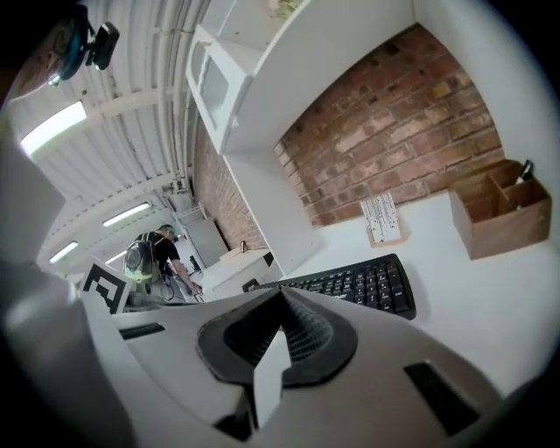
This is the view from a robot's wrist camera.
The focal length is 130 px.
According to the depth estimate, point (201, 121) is 1194 millimetres from the camera.
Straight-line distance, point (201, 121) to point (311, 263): 1859 millimetres.
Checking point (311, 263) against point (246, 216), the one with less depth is point (311, 263).
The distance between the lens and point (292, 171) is 635 millimetres.
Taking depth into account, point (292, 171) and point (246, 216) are 778 millimetres apart.
